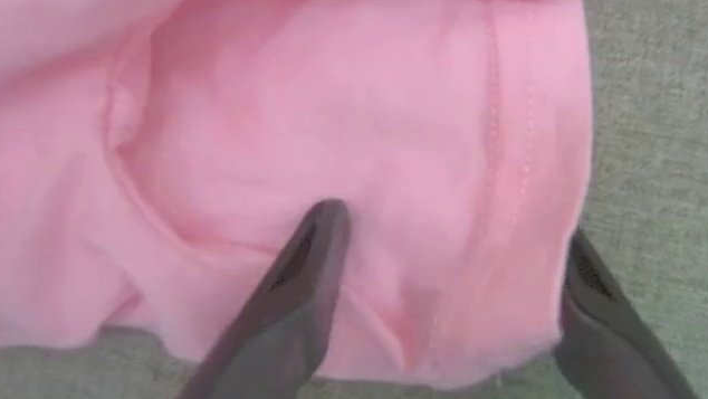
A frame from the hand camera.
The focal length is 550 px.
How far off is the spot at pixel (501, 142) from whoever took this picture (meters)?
0.098 meters
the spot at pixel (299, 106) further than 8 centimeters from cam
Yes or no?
yes
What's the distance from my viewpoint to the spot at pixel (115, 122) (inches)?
4.5 inches
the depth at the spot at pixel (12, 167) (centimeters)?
11.3 centimeters
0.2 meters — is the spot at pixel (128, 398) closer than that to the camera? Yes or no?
yes
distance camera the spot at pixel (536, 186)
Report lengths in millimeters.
94 millimeters
